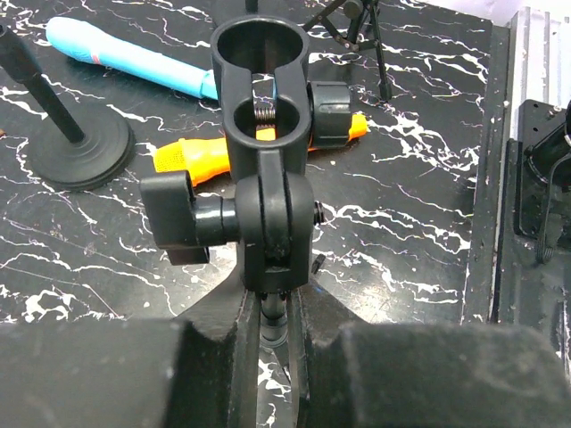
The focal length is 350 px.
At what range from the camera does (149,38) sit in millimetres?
462

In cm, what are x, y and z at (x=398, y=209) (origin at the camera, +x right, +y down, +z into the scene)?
(13.0, -0.9, 37.9)

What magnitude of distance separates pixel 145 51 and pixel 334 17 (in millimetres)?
269

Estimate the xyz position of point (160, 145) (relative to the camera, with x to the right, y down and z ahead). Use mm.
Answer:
(-134, -81, 395)

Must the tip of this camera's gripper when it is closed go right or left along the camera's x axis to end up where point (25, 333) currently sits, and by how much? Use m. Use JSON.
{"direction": "left", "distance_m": 0.022}

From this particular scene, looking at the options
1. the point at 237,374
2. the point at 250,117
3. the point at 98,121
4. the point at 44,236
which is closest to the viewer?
the point at 237,374

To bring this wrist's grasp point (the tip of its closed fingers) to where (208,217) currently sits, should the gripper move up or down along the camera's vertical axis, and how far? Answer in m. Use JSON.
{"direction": "up", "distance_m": 0.018}

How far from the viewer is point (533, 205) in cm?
38.6

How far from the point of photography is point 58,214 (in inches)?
13.96

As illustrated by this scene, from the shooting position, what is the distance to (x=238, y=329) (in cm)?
6.8

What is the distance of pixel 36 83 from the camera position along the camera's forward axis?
0.957 ft

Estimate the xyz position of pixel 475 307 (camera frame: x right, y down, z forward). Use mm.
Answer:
(196, 90, 344)

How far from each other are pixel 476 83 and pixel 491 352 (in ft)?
1.749

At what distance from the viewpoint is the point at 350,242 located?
1.183 ft

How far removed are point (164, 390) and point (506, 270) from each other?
0.414 m

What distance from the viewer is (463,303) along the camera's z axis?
343 mm

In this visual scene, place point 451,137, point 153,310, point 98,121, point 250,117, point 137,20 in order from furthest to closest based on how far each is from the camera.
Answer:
point 137,20
point 451,137
point 98,121
point 153,310
point 250,117

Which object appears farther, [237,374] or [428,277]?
[428,277]

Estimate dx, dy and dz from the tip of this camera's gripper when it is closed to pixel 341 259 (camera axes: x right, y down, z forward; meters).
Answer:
(0.065, 0.024, 0.203)

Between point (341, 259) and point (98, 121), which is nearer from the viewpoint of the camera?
point (341, 259)

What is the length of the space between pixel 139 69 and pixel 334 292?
33.5 centimetres

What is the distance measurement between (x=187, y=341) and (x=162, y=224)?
0.046m

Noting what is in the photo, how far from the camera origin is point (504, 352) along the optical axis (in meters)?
0.032

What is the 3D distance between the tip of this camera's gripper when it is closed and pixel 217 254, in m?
0.207

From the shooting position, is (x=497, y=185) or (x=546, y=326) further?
(x=497, y=185)

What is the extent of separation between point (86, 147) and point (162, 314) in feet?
0.640

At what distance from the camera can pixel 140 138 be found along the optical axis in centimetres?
39.7
